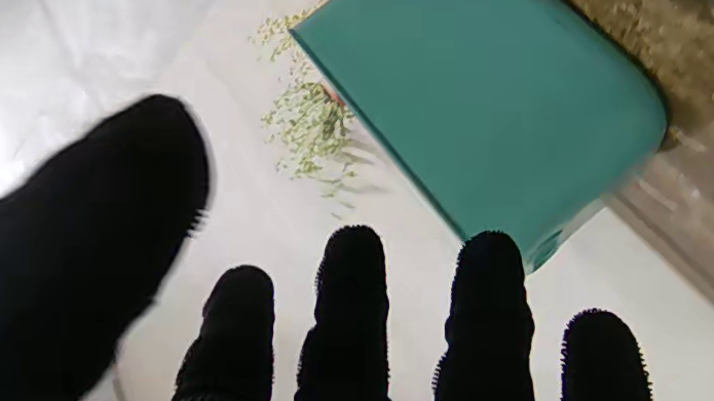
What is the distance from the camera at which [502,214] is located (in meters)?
0.35

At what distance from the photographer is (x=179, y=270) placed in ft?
2.72

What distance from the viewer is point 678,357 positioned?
586 mm

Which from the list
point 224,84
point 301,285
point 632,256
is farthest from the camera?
point 224,84

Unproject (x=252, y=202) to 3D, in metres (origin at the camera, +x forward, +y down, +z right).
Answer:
(0.807, 0.003, -0.154)

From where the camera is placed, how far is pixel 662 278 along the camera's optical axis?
612 millimetres

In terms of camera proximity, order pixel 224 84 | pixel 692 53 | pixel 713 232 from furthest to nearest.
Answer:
pixel 224 84 > pixel 713 232 > pixel 692 53

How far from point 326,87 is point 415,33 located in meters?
0.43

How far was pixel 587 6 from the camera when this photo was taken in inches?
13.87

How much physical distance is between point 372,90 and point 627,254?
394 mm

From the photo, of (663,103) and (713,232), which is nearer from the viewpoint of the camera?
(663,103)

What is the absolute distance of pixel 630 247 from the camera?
0.63 meters

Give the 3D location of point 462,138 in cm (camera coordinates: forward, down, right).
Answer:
(35.9, -3.9, 6.5)

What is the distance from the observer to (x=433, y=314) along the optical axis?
0.68 meters

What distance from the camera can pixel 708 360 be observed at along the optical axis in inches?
22.74

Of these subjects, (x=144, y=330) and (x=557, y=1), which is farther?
(x=144, y=330)

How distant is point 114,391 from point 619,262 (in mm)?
706

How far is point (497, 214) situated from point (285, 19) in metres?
0.63

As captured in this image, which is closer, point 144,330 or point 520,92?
point 520,92

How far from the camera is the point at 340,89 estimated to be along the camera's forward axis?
0.39m

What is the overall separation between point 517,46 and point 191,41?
2.318 feet

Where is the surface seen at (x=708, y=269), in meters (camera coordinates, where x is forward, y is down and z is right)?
(0.519, 0.060, 0.302)

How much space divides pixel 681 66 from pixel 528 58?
8.3 cm
